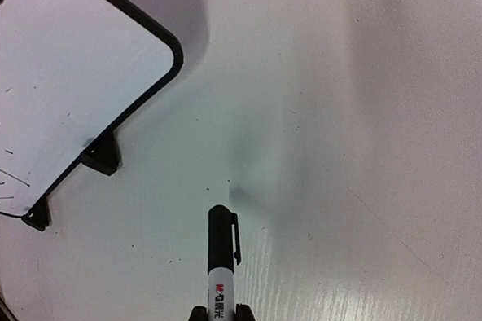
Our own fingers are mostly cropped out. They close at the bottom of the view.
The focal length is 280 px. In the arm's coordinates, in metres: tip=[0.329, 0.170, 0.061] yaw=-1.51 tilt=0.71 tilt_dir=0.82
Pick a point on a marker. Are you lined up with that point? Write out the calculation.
Marker: pixel (221, 255)
Going straight down, the gripper lands at: (229, 314)
Error right in the image ≈ -0.012 m
Error up in the image ≈ 0.018 m
Image right, in the arm's axes = (cos(yaw), sin(yaw)) = (cos(-1.51), sin(-1.51)) = (0.061, -0.998)
Image up, in the arm's axes = (-sin(yaw), cos(yaw)) = (0.998, 0.061)
Move = error right × image right + error up × image up = -0.012 × (0.061, -0.998) + 0.018 × (0.998, 0.061) = (0.017, 0.013) m
New position = tip + move = (0.329, 0.170) + (0.017, 0.013) = (0.346, 0.183) m
Distance to move = √(0.017² + 0.013²) = 0.021 m
Lined up (within 0.02 m)? 0.021 ≥ 0.02, so no
